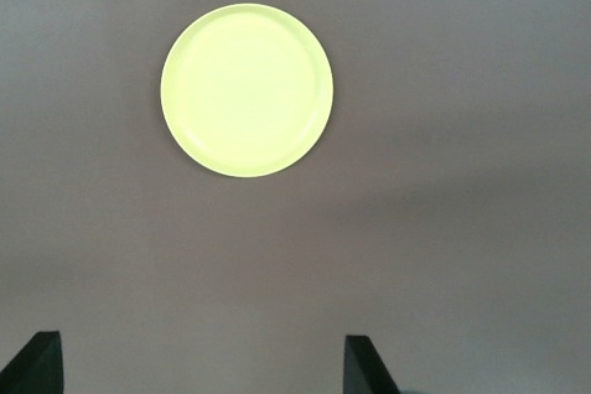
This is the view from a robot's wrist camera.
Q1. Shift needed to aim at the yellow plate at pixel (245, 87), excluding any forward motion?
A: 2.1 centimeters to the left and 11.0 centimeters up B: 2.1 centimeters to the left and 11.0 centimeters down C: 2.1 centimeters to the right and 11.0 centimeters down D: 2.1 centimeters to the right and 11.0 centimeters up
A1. D: 2.1 centimeters to the right and 11.0 centimeters up

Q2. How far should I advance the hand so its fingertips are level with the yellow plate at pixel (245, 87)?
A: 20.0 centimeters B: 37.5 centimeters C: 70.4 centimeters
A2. B: 37.5 centimeters

